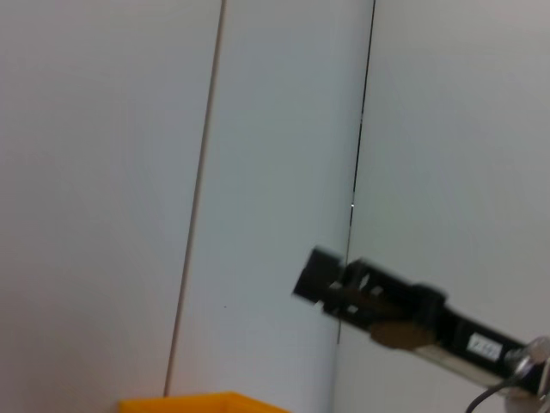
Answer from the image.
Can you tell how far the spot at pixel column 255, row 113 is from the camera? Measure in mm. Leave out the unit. 641
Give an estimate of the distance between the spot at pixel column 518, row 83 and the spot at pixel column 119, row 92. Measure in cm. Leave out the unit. 58.1
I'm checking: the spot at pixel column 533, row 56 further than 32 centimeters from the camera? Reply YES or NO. YES.
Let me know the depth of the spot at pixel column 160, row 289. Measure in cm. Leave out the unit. 52.1
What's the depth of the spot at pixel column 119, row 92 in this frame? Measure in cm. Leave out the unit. 47.6
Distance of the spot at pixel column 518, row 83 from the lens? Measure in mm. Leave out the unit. 766
